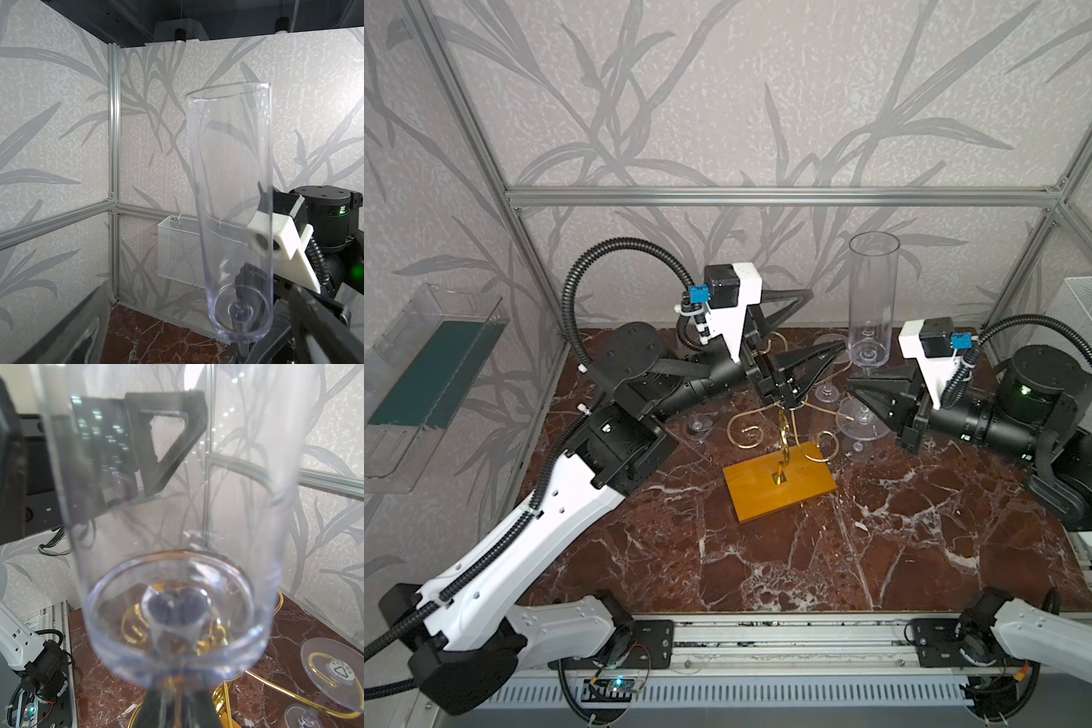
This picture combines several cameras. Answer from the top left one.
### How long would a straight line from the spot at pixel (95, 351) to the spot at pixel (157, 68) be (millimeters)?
797mm

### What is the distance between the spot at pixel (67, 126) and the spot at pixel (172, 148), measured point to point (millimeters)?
341mm

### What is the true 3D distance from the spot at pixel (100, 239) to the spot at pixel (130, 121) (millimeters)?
460mm

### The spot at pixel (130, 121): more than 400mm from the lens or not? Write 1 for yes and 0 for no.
1

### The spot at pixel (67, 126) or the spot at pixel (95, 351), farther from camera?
the spot at pixel (67, 126)

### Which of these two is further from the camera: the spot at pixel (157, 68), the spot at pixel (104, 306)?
the spot at pixel (157, 68)

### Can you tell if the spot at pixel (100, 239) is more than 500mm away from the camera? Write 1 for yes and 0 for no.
1

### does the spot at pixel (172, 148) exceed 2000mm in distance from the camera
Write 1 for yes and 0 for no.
0

